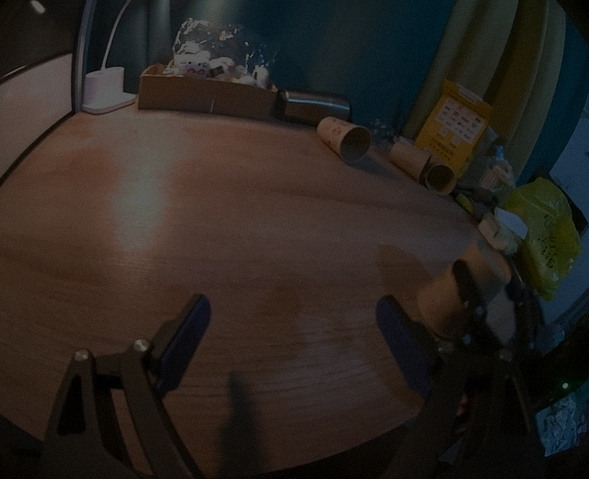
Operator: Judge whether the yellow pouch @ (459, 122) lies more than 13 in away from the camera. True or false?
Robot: true
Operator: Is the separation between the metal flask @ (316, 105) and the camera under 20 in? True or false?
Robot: true
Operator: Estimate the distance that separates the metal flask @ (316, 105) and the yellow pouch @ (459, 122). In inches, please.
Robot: 14.2 in
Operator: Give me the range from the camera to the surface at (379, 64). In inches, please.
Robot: 15.3 in
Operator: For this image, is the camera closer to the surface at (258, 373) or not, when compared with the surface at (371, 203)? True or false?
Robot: true
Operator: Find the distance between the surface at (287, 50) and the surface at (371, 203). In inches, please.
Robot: 13.6 in
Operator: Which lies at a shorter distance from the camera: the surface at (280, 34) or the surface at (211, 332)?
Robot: the surface at (211, 332)
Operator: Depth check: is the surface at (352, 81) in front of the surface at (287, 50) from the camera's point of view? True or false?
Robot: false
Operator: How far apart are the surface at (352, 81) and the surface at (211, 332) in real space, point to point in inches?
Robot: 20.8 in
